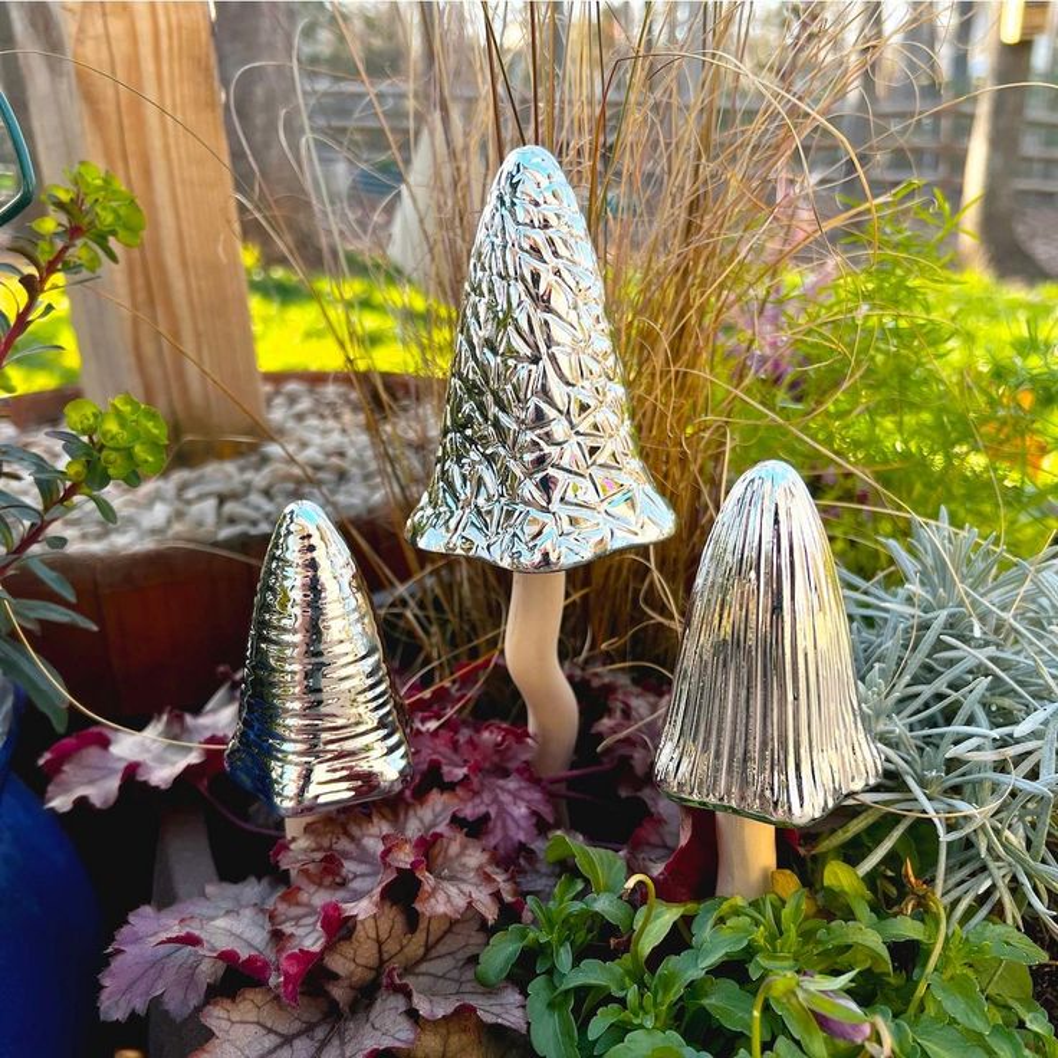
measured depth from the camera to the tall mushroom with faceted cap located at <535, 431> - 26.6 inches
